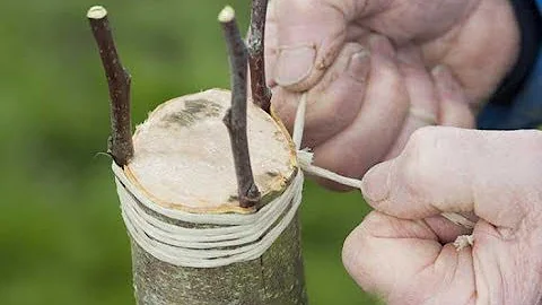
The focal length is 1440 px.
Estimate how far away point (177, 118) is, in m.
0.605
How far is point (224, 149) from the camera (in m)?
0.587
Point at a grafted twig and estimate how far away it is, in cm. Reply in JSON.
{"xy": [238, 109], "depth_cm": 52.4}
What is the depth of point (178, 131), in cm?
59.8
